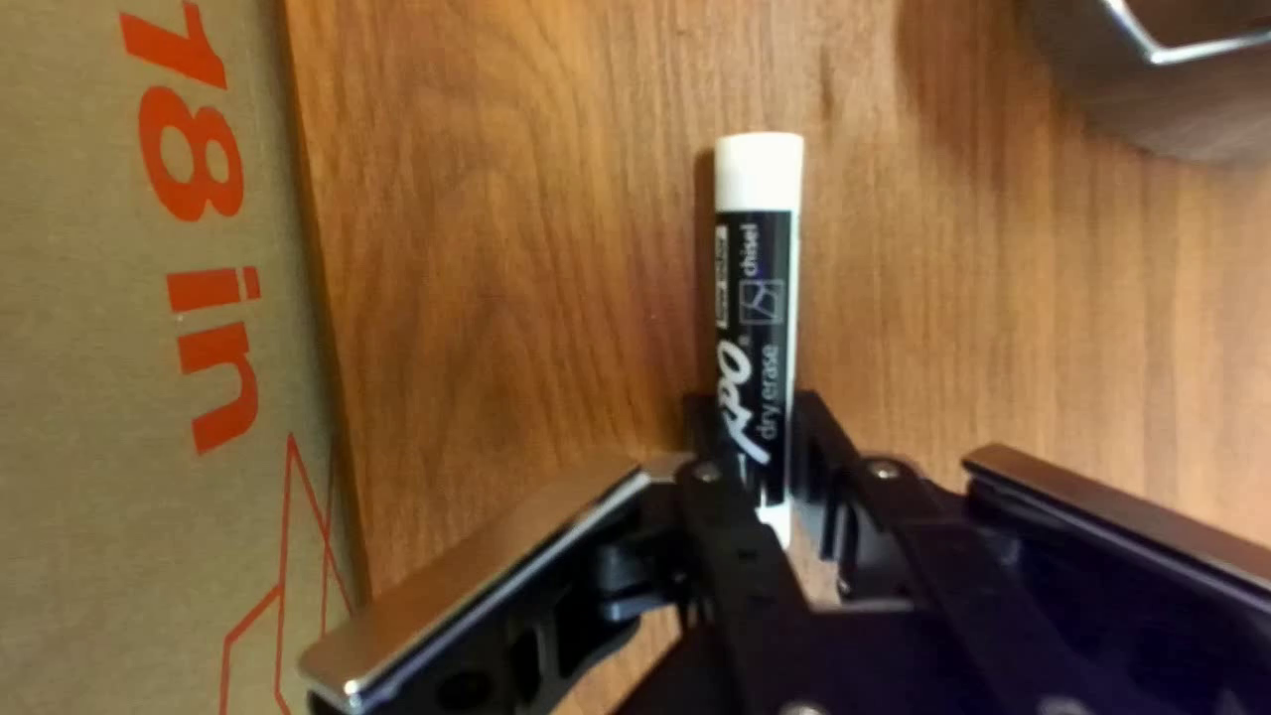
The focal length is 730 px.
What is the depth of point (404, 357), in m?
0.173
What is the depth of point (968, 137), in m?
0.165
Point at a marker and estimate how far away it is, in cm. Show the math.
Position in the image: (757, 157)
Edges: (717, 336), (795, 339)
Size in the image = √((795 − 717)² + (339 − 336)²) = 78 px
Actual size ≈ 1.7 cm
Distance = focal length × actual size ÷ size in the image = 730 × 1.7 ÷ 78 = 15.9 cm
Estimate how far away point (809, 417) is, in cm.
15.6
